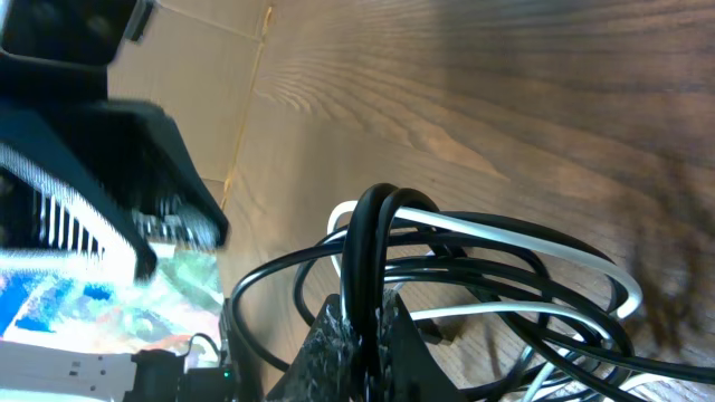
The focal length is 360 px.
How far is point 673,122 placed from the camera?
13.5 centimetres

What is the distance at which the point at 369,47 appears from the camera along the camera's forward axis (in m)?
0.373

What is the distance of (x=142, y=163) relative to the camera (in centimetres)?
16.5

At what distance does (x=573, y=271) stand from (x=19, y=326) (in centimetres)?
122.4

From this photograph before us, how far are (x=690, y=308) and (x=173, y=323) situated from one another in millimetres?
1195

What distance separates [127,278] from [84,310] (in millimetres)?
1092

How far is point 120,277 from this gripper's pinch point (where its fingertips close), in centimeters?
7.9

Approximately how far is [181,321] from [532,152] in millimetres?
1146

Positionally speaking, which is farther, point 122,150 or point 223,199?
point 223,199

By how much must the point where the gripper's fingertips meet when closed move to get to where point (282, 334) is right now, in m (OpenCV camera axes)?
(-0.090, 0.135, 0.358)

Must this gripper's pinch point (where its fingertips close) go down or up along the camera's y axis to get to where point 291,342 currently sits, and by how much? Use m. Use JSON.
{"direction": "down", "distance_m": 0.133}

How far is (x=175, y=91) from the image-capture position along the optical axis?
2.864 feet

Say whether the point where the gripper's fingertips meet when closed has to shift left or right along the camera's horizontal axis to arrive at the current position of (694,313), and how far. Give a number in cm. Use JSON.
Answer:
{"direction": "right", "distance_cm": 11.5}

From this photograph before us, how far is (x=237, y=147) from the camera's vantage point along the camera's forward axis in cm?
97.0

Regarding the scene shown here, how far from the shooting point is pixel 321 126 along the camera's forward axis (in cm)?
45.3

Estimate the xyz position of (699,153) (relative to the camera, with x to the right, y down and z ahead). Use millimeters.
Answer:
(122, -16, 127)

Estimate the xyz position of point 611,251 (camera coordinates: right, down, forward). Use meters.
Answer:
(0.104, 0.021, 0.146)

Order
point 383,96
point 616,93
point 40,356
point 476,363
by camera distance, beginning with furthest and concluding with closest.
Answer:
point 40,356, point 383,96, point 476,363, point 616,93

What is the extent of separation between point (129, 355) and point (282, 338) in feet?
0.688

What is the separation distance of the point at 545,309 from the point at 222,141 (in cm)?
95.1

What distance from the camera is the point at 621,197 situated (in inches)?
5.73

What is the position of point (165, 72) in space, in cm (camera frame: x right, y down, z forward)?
(-44.6, -30.2, 85.3)

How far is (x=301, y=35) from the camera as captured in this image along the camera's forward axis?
610mm

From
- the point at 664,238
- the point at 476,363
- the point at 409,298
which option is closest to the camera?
the point at 664,238

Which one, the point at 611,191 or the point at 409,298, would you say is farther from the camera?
the point at 409,298

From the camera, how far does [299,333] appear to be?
1.329 feet

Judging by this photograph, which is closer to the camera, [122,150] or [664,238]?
[664,238]
